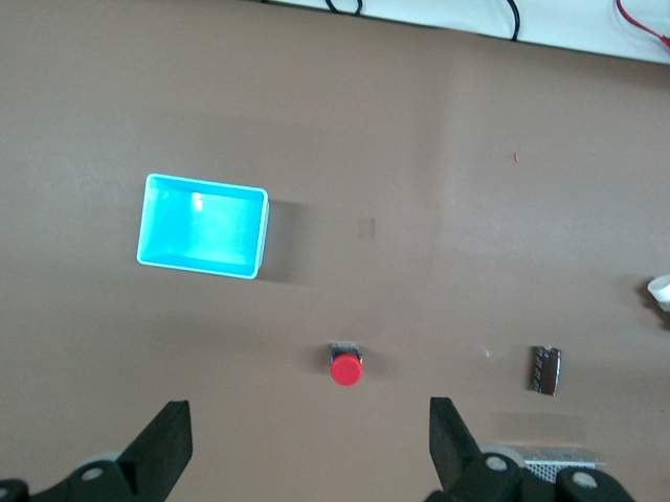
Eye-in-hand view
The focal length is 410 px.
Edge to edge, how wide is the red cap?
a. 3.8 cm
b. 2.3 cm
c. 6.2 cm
a
